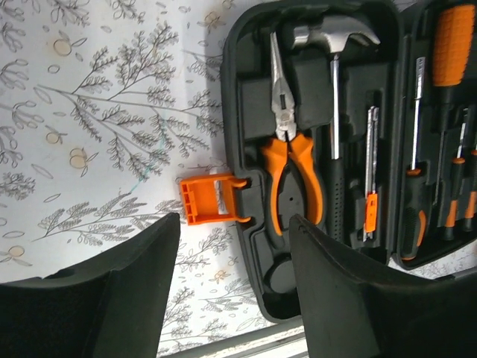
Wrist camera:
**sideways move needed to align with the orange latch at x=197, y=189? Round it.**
Roughly 1 inch to the left for the orange latch at x=197, y=189.

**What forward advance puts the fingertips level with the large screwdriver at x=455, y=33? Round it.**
About 6 inches.

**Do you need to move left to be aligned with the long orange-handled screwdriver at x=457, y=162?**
no

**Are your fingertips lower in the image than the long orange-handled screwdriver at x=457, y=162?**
Yes.

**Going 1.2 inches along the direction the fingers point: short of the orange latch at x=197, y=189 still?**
yes

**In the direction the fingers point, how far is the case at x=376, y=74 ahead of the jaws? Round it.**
5 inches forward.

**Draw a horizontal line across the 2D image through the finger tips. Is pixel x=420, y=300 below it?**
Yes.

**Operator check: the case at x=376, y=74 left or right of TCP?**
right

